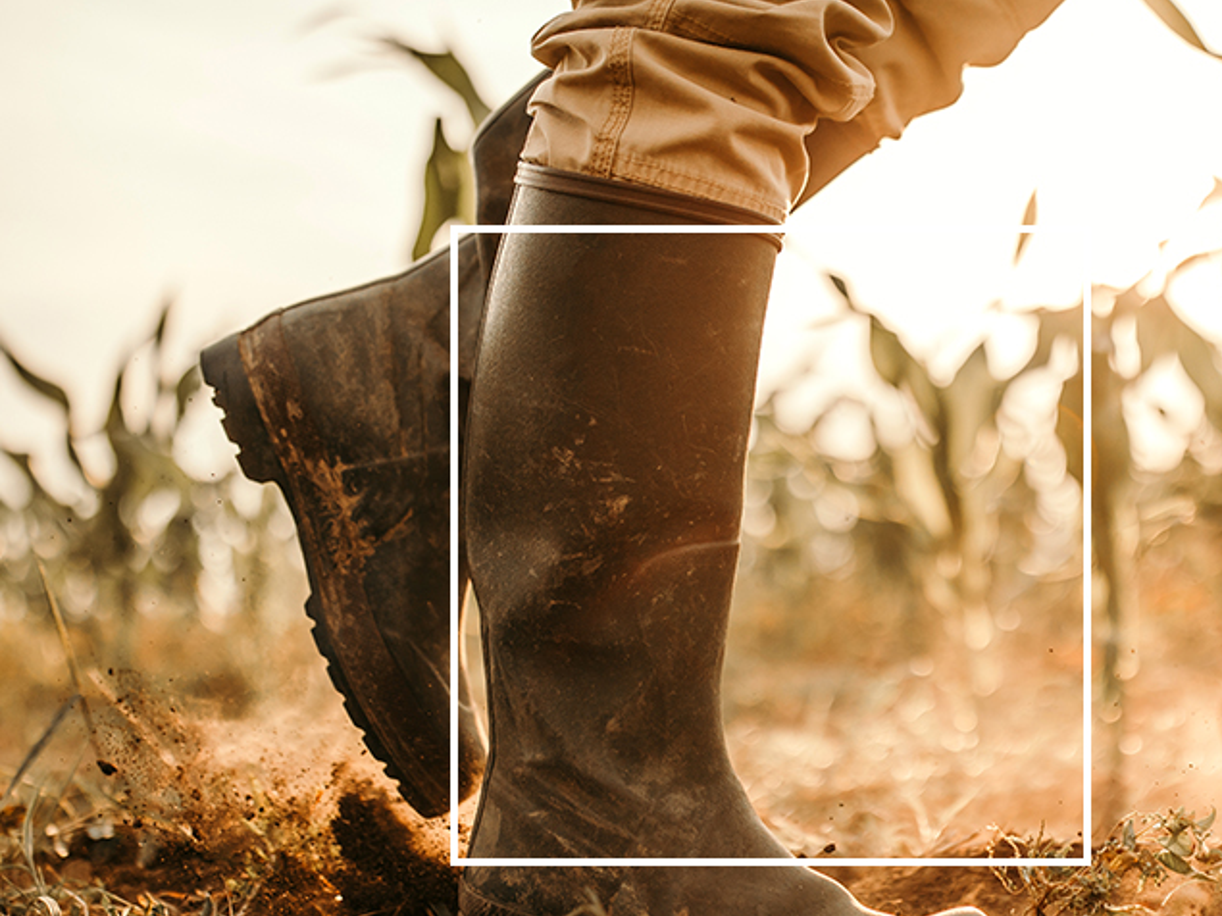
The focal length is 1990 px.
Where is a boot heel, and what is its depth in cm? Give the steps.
Position in the image: (239, 408)
Edge pixels: (216, 341), (266, 480)
Span in the image = sqrt((266 - 216)**2 + (480 - 341)**2) = 148 px
Real span ~ 8.5 cm
Depth = focal length * real span / span in the image = 1990 * 8.5 / 148 = 114.3 cm
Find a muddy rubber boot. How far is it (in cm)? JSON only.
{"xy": [630, 622], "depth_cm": 101.2}
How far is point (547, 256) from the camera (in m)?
0.998
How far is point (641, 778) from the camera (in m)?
1.018
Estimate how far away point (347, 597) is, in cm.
111.7
